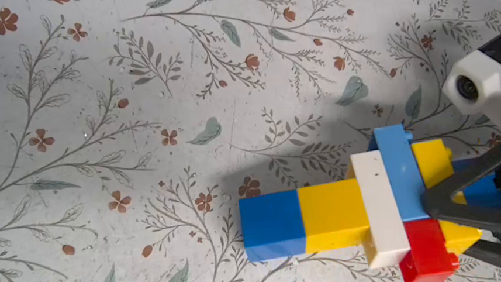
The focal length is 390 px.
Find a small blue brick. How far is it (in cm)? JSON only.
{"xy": [272, 223], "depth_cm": 24.7}
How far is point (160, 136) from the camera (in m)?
0.278
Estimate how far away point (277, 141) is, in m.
0.302
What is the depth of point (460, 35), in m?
0.369
